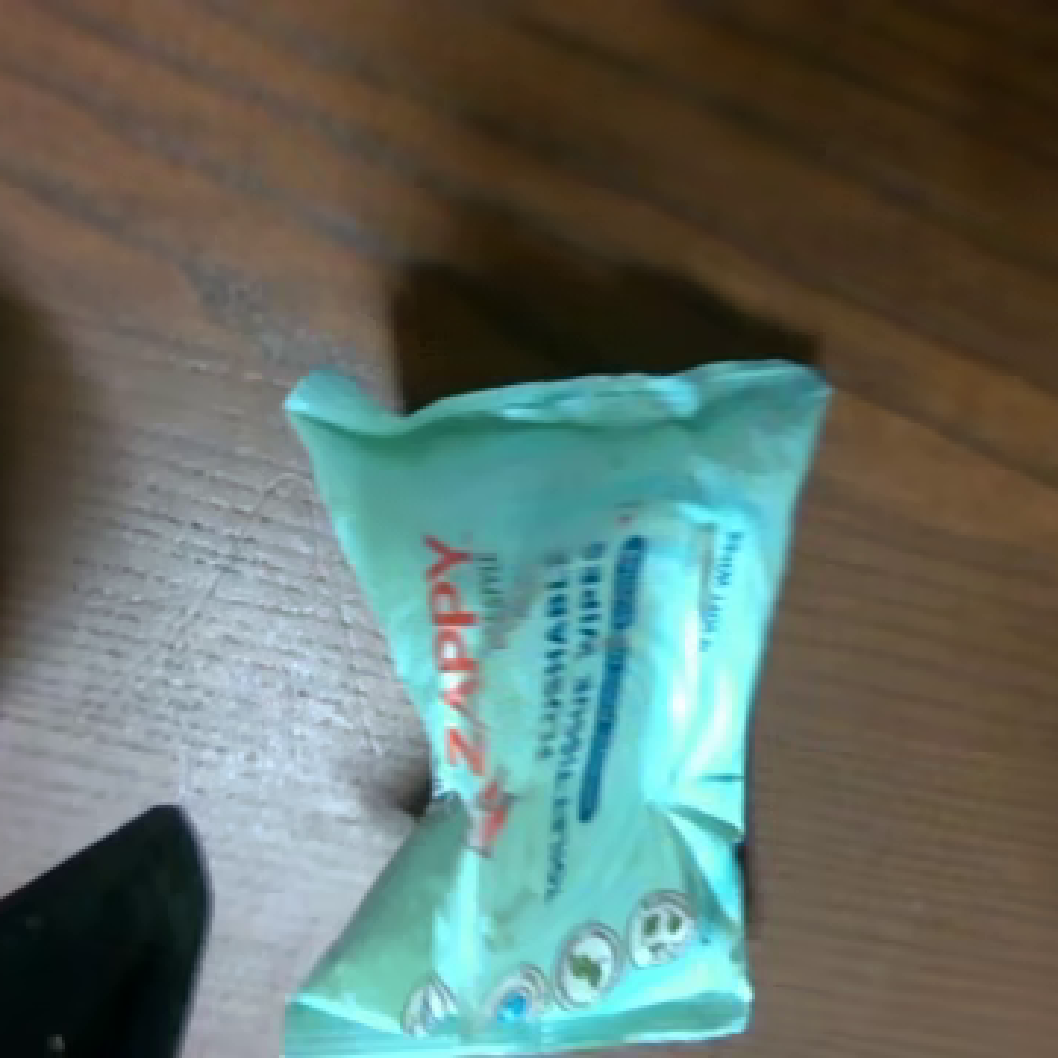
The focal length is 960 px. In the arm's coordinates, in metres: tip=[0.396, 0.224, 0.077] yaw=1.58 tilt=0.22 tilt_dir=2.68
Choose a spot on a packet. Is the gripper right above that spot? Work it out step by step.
Packet: pixel (562, 512)
Spot straight below the gripper: (594, 673)
Offset right in the picture: about -0.005 m
Offset up in the picture: about 0.025 m
Picture right, in the arm's axes = (cos(yaw), sin(yaw)) = (cos(1.58), sin(1.58)) = (-0.009, 1.000)
Picture up, in the arm's axes = (-sin(yaw), cos(yaw)) = (-1.000, -0.009)
Move = offset right * picture right + offset up * picture up = -0.005 * (-0.009, 1.000) + 0.025 * (-1.000, -0.009) = (-0.025, -0.005) m
Target = tip + move = (0.396, 0.224) + (-0.025, -0.005) = (0.371, 0.219) m
Distance to move = sqrt((-0.025)^2 + (-0.005)^2) = 0.025 m
Lined up (within 0.02 m)? 0.025 >= 0.02, so no
